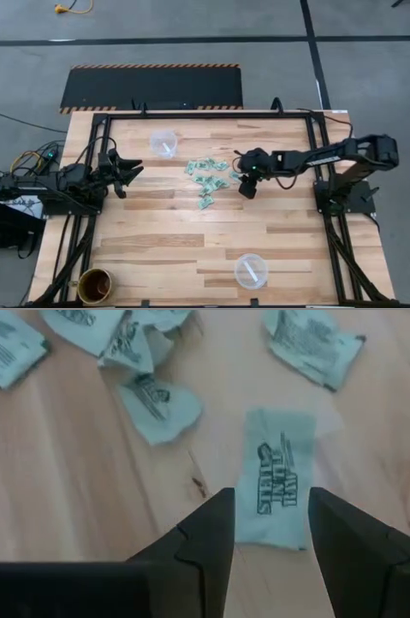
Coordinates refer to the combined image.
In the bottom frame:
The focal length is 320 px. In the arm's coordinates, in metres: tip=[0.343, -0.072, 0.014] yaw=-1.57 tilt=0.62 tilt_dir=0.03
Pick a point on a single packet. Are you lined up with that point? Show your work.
Single packet: at (276, 479)
Going straight down, the gripper lands at: (268, 504)
Offset right in the picture: about 0.004 m
Offset up in the picture: about 0.011 m
Picture right, in the arm's axes = (cos(yaw), sin(yaw)) = (cos(-1.57), sin(-1.57)) = (0.001, -1.000)
Picture up, in the arm's axes = (-sin(yaw), cos(yaw)) = (1.000, 0.001)
Move = offset right * picture right + offset up * picture up = 0.004 * (0.001, -1.000) + 0.011 * (1.000, 0.001) = (0.011, -0.004) m
Goal = tip + move = (0.343, -0.072) + (0.011, -0.004) = (0.354, -0.076) m
Distance to move = sqrt(0.011^2 + (-0.004)^2) = 0.012 m
Lined up (within 0.02 m)? 0.012 < 0.02, so yes
